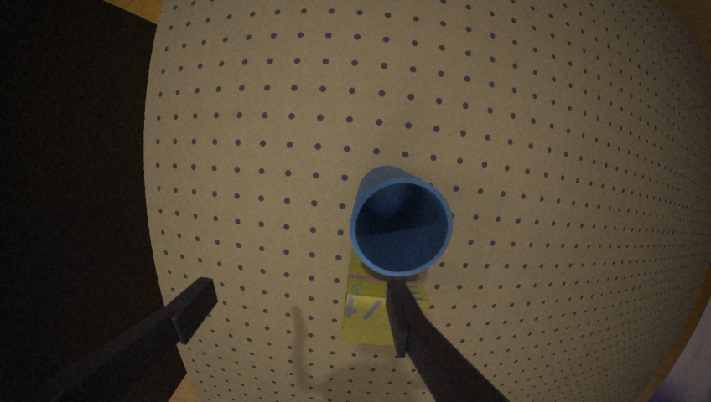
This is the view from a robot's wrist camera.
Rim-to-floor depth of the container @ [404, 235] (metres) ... 0.066
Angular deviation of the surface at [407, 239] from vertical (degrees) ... 2
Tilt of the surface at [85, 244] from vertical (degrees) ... 0
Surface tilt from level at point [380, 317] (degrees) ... 0
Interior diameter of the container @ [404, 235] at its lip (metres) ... 0.037
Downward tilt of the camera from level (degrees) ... 77
